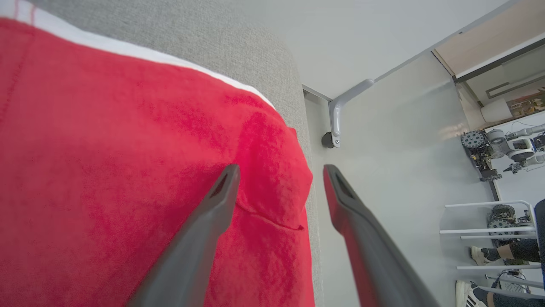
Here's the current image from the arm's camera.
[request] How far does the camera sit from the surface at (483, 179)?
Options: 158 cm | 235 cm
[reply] 235 cm
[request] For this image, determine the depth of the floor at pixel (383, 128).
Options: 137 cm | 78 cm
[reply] 137 cm
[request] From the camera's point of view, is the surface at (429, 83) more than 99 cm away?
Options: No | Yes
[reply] Yes
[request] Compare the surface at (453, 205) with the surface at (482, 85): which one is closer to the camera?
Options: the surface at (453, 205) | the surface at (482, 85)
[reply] the surface at (453, 205)
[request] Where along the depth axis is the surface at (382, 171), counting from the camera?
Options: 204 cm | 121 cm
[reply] 121 cm
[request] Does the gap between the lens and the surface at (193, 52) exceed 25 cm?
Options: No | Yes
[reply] No
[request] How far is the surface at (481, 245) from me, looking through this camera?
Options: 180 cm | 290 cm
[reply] 180 cm
